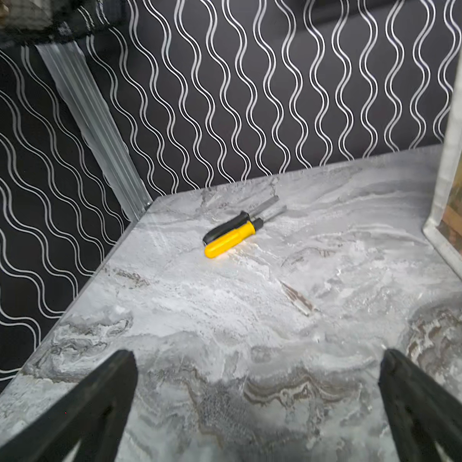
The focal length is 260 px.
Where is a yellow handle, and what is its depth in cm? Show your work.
Position in the image: (234, 236)
Opposite edges: (205, 254), (253, 226)
Apparent size = √((253 - 205)² + (254 - 226)²) = 56 px
True size ≈ 7.5 cm
Distance = focal length · true size / apparent size = 260 · 7.5 / 56 = 34.8 cm
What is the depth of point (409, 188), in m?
0.369
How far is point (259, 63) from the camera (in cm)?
45.2
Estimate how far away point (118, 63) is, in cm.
47.4
